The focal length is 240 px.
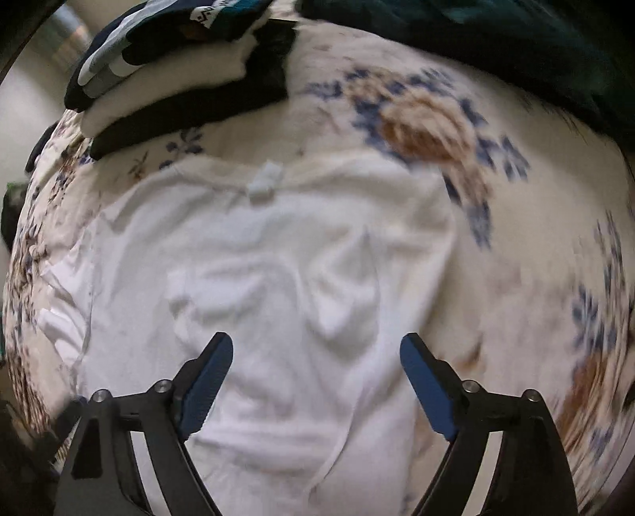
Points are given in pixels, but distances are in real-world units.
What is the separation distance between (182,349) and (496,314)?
0.291 m

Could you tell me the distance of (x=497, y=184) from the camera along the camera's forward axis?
0.204 m

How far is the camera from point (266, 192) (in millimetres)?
221

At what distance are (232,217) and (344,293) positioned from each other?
126 millimetres

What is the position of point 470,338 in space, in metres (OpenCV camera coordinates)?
(0.135, 0.059, 0.178)

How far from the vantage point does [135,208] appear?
0.217 metres

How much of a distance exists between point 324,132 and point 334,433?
0.955ft

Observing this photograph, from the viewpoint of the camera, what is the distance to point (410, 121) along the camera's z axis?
0.224 m

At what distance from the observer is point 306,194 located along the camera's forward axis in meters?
0.213

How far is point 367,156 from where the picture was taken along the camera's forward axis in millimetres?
217

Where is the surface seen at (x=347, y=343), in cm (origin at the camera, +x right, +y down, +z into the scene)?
(2.3, 5.6, 18.3)

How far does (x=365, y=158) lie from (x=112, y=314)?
12.71 inches

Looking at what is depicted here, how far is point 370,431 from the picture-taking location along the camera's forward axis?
172 mm

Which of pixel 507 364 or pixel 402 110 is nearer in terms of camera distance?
pixel 507 364

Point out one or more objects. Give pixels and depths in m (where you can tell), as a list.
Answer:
- small white garment (278, 285)
- dark teal cloth (516, 51)
- floral bedsheet (516, 246): 0.184 m
- white tag (263, 182): 0.223 m

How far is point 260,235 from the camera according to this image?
213 millimetres

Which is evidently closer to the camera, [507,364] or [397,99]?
[507,364]
